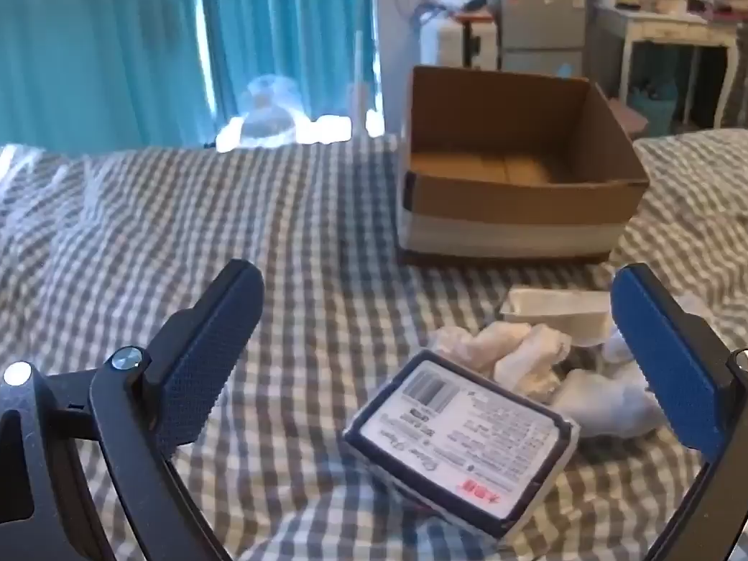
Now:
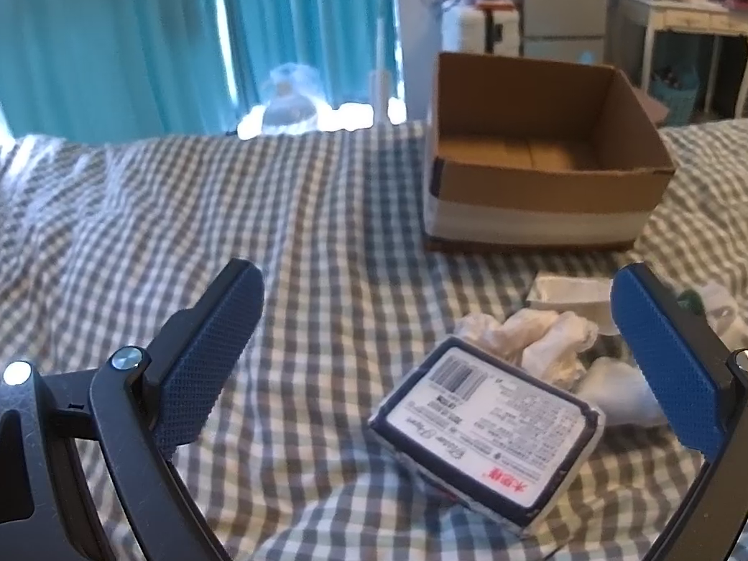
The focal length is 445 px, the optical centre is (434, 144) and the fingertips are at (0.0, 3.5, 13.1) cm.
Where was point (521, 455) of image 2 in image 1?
[495, 467]
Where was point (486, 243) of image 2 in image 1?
[460, 256]
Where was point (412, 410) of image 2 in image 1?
[385, 422]
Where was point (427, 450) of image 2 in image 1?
[401, 462]
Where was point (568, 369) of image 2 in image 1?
[542, 381]
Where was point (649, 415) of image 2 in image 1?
[625, 426]
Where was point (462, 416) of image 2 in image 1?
[435, 428]
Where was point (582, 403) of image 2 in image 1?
[555, 415]
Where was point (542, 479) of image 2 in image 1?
[516, 491]
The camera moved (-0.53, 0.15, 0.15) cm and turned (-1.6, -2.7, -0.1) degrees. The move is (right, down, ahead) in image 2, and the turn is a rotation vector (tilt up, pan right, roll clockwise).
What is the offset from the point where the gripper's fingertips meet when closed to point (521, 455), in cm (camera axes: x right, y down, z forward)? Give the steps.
In image 1: (495, 467)
Lens distortion: too large to triangulate
Depth ≈ 18.7 cm
Right of the camera ≈ 4.5 cm
Down from the camera ≈ 16.2 cm
From the fingertips = (right, down, depth) − fingertips = (4.5, 16.2, 18.7) − (0.0, 3.5, 13.1) = (4.5, 12.7, 5.6) cm
Between the fingers? no
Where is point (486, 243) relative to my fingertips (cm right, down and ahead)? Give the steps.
In image 1: (460, 256)
Lens distortion: small
With the camera's turn undone = (460, 256) rotated by (1.6, 2.7, 0.1) degrees = (481, 243)
Shift in x = 481 − 486 = -5 px, too small to triangulate
Depth ≈ 38.5 cm
Right of the camera ≈ 4.5 cm
Down from the camera ≈ 8.8 cm
From the fingertips = (right, down, depth) − fingertips = (4.5, 8.8, 38.5) − (0.0, 3.5, 13.1) = (4.5, 5.3, 25.4) cm
Between the fingers? no
